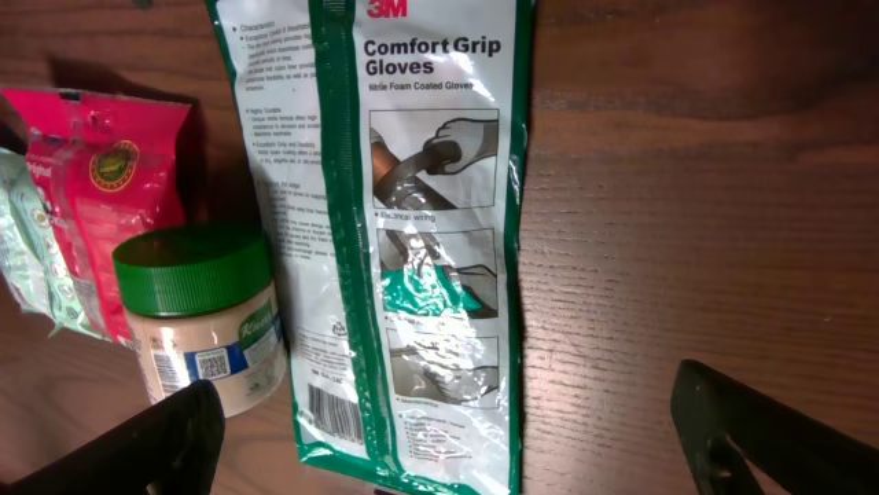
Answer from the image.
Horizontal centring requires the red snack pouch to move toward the right.
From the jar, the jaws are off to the right as seen in the photo.
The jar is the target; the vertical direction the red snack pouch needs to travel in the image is down.
